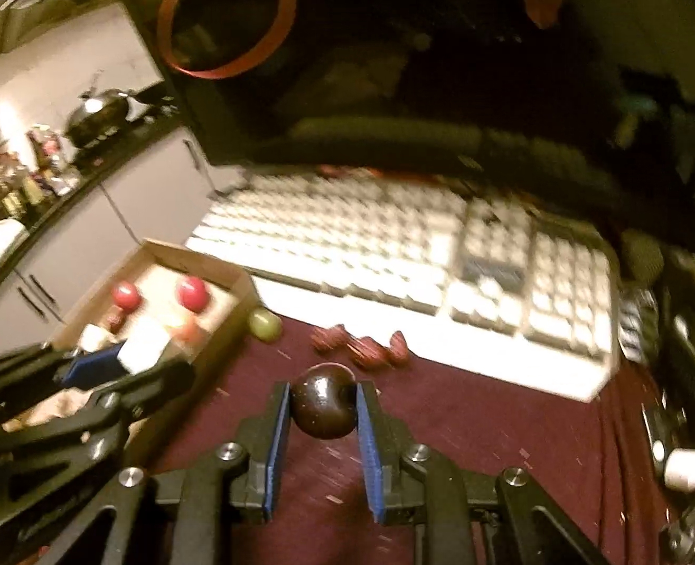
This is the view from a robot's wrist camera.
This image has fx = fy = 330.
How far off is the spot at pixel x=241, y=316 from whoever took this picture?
~26.0cm
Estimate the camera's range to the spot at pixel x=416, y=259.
~26.2cm
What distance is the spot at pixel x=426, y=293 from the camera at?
~24.1cm
